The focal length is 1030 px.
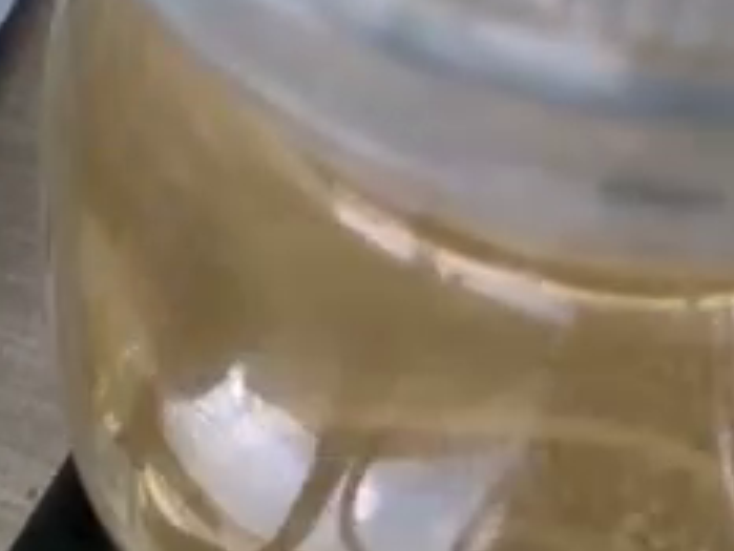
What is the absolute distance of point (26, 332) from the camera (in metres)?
0.22

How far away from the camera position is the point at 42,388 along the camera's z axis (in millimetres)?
213

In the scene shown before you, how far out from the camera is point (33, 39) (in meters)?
0.23

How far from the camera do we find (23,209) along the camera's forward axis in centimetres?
22.2

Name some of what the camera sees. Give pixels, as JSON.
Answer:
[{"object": "bottle", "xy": [631, 414]}]
